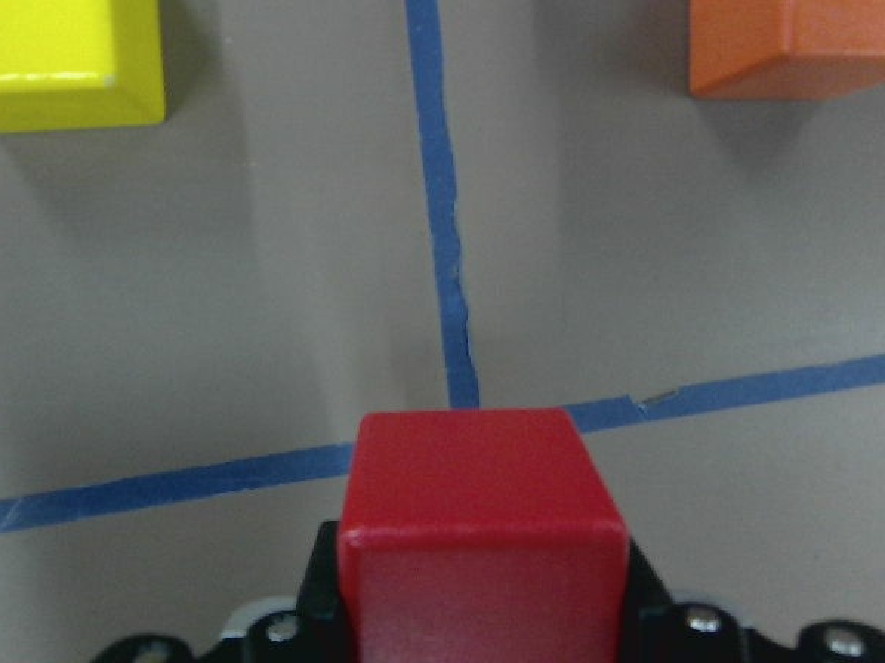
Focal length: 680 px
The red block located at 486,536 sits 4.6 cm from the gripper's fingertips.
